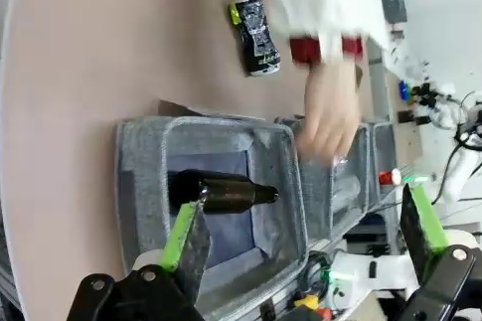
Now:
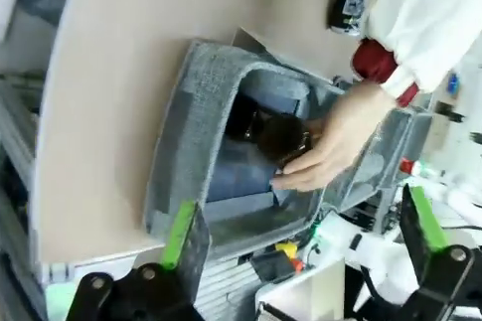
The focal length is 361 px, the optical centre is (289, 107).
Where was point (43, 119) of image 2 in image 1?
[4, 232]
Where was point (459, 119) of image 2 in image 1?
[425, 121]
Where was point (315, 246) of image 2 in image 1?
[336, 291]
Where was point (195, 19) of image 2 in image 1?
[114, 103]
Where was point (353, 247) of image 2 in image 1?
[372, 276]
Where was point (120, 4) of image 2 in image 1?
[41, 108]
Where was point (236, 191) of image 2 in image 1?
[218, 259]
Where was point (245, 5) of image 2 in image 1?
[158, 78]
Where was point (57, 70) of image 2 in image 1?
[2, 181]
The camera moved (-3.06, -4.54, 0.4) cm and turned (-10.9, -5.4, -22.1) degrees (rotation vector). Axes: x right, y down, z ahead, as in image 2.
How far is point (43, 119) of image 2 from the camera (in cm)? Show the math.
Match in image 1: (4, 232)
Lens distortion: too large to triangulate
Depth ≈ 25.8 cm
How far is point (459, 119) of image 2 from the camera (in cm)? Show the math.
Match in image 1: (425, 121)
Lens distortion: too large to triangulate
Depth ≈ 317.6 cm
